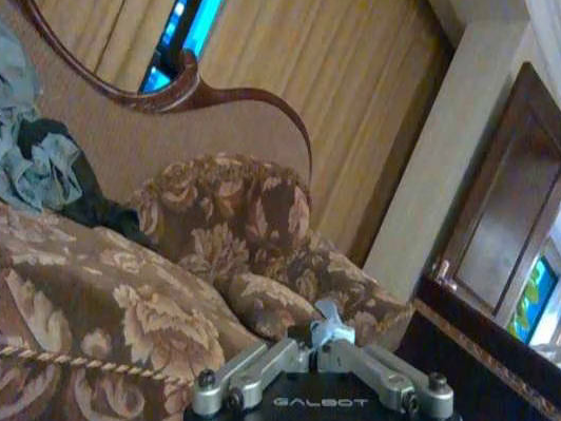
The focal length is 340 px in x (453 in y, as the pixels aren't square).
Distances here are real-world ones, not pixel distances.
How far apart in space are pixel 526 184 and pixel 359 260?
1415 mm

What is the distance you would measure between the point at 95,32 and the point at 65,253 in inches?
50.22

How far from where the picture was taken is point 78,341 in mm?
605

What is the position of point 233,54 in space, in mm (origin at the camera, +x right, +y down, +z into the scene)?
(-298, -756, 2238)

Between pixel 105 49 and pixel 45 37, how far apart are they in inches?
23.13

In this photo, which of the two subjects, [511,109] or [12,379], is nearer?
[12,379]

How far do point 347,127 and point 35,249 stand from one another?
2.45 m

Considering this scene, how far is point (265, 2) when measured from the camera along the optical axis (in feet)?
7.45

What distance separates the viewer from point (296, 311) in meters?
1.14

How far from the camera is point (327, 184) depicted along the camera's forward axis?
291.9 centimetres

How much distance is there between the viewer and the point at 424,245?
2367mm

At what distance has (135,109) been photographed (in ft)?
4.72

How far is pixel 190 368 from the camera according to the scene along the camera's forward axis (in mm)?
732

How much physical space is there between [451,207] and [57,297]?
226.4 cm

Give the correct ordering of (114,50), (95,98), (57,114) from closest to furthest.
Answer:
(57,114) < (95,98) < (114,50)

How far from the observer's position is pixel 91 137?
50.58 inches

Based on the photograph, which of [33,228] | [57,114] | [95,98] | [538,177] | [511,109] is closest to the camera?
[33,228]

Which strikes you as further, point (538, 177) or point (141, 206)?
point (538, 177)

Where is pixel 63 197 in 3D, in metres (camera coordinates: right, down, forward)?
(-0.650, -0.028, 1.051)

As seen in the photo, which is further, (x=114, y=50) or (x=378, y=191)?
(x=378, y=191)

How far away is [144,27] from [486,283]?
2.46 meters

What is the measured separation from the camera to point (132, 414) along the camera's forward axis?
64.9 centimetres

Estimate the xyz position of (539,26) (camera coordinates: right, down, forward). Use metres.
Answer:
(1.786, -0.948, 2.297)
